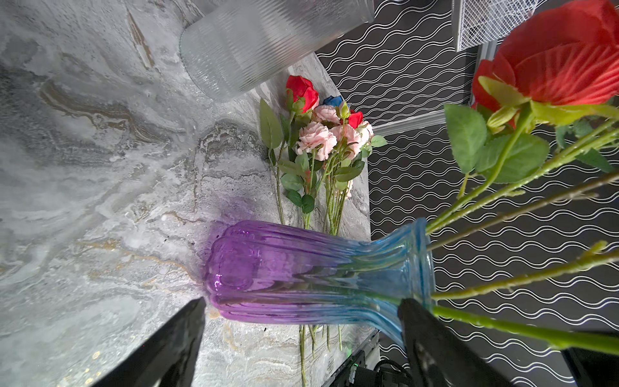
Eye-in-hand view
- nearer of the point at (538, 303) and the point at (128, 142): The point at (128, 142).
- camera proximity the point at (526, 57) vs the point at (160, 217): The point at (526, 57).
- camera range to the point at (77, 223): 161 millimetres.
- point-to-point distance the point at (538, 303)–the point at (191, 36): 962 millimetres.
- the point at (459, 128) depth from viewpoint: 154 millimetres.
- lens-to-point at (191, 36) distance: 240 millimetres.
